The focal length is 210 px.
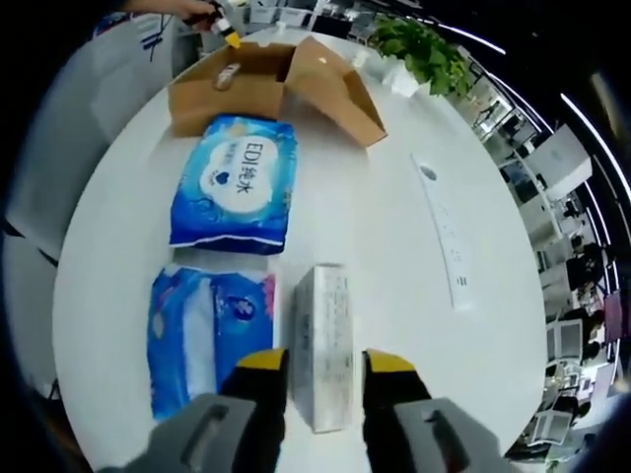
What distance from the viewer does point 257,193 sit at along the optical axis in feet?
0.574

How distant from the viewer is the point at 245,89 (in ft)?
0.564

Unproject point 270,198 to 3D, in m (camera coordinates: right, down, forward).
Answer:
(-0.048, -0.050, 0.177)

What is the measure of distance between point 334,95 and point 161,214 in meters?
0.239

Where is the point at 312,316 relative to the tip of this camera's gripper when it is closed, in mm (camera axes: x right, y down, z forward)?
(-19, -15, 1)

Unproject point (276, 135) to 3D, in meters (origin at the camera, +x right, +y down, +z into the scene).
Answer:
(-0.057, -0.141, 0.214)

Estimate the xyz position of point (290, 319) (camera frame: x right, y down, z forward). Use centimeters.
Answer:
(-3.1, 5.9, 18.0)

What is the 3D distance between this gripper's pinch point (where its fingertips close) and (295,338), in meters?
0.057

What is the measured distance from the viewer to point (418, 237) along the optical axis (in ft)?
0.873

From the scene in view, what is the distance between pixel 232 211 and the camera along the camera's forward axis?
16.0cm

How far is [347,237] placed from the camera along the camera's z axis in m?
0.230

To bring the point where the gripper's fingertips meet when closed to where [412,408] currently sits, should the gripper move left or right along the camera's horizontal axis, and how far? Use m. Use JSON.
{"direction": "right", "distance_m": 0.020}

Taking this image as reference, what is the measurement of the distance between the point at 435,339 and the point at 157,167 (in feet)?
1.374

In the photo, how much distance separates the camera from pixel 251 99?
0.186 m

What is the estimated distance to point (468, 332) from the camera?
23.9 cm

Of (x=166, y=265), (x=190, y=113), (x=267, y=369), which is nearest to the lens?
(x=267, y=369)

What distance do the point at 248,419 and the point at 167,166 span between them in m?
0.282

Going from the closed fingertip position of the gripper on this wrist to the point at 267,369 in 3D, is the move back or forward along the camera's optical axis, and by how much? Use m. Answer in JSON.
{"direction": "back", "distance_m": 0.045}

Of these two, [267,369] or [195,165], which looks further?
[195,165]

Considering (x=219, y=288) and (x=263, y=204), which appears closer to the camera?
(x=219, y=288)

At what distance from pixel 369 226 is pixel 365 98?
0.272 meters

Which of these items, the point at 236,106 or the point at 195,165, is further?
the point at 236,106

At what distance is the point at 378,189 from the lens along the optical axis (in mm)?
275

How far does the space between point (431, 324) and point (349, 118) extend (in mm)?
283

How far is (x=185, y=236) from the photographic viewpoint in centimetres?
13.8

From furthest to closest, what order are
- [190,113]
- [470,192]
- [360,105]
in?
[470,192]
[360,105]
[190,113]

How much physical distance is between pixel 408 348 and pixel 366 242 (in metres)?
0.132
